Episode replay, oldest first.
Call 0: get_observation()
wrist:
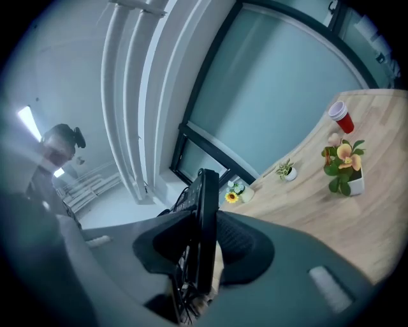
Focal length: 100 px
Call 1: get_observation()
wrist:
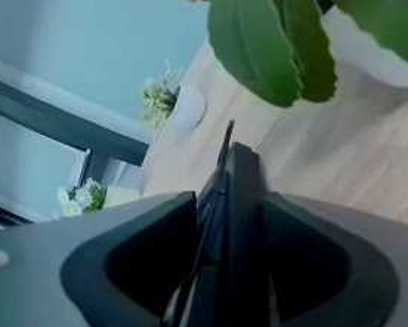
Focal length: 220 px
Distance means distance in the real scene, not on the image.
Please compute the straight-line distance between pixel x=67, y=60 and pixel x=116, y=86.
Around 22.4 cm.
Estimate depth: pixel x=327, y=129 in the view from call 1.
Around 11.8 cm.
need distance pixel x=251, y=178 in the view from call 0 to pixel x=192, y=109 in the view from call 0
Around 107.4 cm.
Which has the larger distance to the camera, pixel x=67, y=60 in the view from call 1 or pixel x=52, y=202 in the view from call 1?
Pixel x=52, y=202 in the view from call 1.
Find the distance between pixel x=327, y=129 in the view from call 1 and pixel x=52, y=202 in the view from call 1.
Around 148.7 cm.
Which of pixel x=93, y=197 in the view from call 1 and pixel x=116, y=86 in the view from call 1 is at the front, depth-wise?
Pixel x=93, y=197 in the view from call 1.
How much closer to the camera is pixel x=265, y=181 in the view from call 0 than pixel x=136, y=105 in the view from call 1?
35.3 cm.
